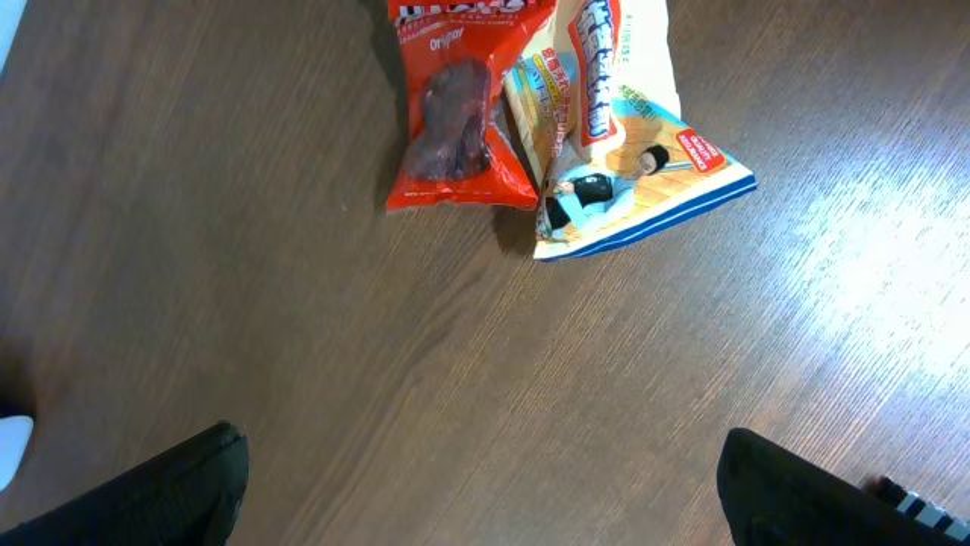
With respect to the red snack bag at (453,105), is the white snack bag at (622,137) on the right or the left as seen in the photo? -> right
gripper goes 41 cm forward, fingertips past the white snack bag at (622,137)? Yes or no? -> yes
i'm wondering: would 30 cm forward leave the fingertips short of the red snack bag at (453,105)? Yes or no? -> no
